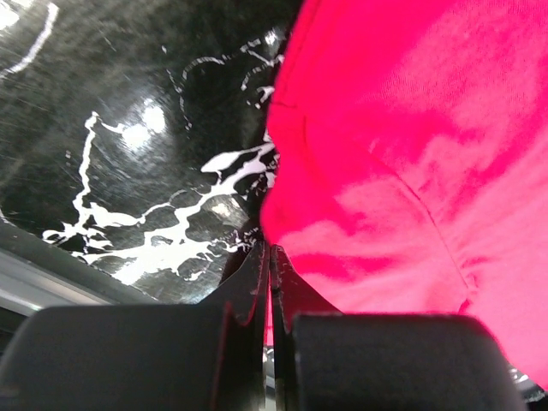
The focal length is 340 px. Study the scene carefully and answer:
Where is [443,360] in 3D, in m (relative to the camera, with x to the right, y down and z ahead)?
(0.016, 0.014, 0.031)

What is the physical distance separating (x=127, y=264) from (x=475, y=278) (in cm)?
22.6

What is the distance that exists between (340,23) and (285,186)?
67mm

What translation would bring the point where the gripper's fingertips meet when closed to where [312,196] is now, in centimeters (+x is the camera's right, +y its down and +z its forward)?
(1.9, -2.5, 0.7)

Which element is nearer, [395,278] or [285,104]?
[285,104]

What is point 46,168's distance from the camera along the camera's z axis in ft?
0.400

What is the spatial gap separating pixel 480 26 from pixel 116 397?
0.151 meters

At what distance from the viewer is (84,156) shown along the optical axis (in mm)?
122

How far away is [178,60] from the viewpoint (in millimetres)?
106

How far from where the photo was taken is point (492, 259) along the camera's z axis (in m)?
0.220

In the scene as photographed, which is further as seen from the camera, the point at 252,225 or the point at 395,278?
the point at 395,278

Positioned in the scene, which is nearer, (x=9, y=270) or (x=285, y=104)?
(x=285, y=104)

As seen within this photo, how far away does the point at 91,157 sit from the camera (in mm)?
123

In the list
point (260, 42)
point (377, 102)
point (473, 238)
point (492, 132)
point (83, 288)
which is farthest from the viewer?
point (473, 238)

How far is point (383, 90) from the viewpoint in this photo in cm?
12.9

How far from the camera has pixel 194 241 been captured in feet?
0.524

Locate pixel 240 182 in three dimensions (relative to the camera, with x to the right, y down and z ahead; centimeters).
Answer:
(-1.5, -1.1, 14.2)

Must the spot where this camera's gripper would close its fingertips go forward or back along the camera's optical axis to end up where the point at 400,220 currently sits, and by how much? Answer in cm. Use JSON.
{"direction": "forward", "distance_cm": 2.9}

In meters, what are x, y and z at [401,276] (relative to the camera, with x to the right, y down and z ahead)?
(0.080, 0.043, 0.211)

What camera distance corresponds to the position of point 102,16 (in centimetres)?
9.6

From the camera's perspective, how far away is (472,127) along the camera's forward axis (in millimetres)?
149

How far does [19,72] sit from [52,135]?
0.021m

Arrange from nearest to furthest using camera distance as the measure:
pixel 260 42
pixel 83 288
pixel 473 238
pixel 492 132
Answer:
pixel 260 42 < pixel 492 132 < pixel 83 288 < pixel 473 238

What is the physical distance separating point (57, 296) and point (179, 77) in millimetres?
136

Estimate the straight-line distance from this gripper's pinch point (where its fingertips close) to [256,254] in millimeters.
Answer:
17

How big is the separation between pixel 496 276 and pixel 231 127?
21.9 cm

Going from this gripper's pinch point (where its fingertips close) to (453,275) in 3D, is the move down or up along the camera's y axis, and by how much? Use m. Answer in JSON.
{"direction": "down", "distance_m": 0.026}
